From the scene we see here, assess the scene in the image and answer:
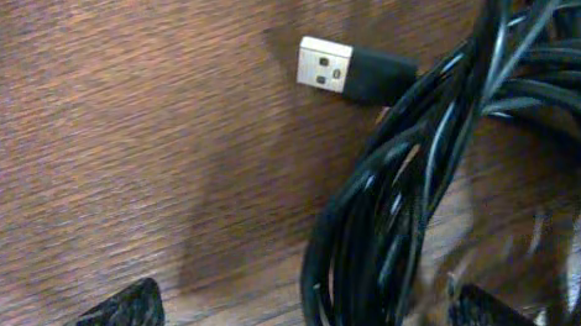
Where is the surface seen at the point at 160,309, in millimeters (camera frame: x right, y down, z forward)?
(-32, 36, 101)

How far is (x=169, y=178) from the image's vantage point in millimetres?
112

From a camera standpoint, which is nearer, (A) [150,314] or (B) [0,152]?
(A) [150,314]

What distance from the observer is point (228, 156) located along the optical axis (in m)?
0.111

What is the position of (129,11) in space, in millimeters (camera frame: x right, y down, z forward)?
(-44, -42, 113)

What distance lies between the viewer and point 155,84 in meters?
0.112

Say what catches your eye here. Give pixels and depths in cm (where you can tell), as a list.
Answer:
- cables [482, 74]
- counter [69, 85]: 11.4 cm

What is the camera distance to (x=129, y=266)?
0.112 meters

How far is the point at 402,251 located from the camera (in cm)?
9.3

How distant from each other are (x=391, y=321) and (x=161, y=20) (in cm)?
9.9

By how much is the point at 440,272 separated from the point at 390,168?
36mm

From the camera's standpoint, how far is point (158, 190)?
0.367ft

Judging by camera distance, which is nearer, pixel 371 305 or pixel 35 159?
pixel 371 305

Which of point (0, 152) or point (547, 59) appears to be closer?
point (547, 59)

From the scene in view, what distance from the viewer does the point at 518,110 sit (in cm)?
10.3

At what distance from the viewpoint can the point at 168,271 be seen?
0.366 ft

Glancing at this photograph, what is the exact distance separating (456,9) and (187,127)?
0.081m
